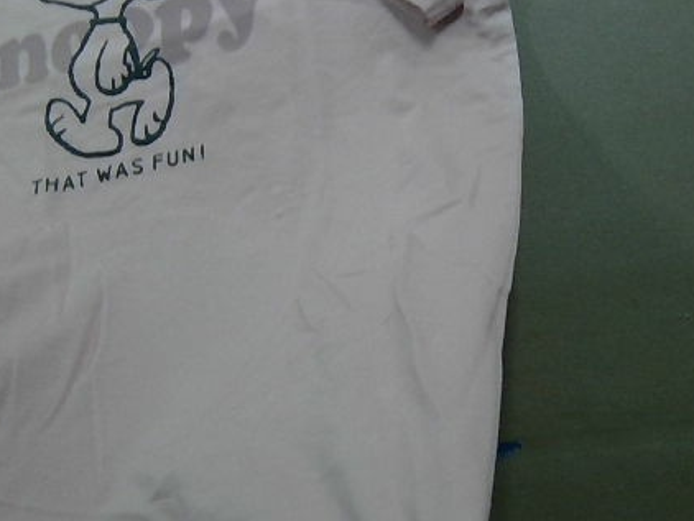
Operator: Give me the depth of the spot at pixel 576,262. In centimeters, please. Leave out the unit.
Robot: 37.9
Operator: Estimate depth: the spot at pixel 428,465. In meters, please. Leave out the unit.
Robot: 0.327
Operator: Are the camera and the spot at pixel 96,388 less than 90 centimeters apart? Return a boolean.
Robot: True
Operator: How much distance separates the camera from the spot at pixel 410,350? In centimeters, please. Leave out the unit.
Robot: 35.6
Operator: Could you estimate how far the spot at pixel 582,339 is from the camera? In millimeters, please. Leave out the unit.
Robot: 372
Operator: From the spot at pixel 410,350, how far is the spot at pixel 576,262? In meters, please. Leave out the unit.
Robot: 0.099
